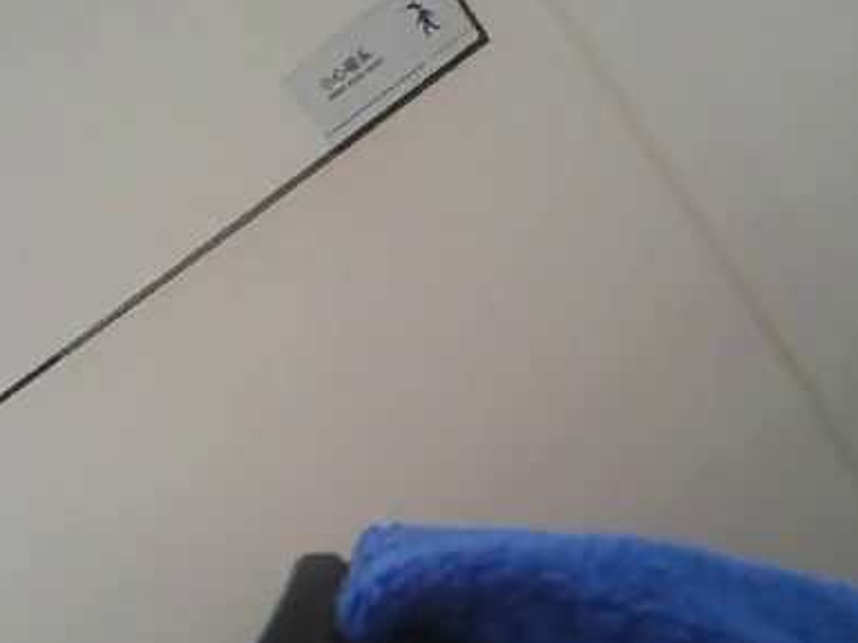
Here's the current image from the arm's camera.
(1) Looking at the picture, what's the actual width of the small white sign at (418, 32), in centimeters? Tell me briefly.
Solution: The small white sign at (418, 32) has a width of 7.0 cm.
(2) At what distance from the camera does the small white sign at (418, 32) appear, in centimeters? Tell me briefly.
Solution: The estimated depth of the small white sign at (418, 32) from the camera is 87.7 cm.
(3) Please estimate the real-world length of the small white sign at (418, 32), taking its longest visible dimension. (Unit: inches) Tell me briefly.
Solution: The span of the small white sign at (418, 32) along its longest direction is 5.8 in.
